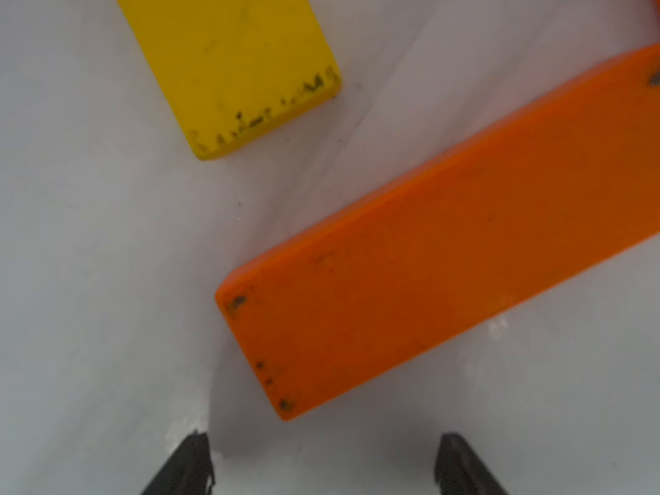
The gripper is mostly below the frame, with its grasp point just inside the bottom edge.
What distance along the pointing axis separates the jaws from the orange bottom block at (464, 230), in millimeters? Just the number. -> 10
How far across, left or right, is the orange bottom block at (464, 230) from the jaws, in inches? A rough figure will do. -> 1 to the right
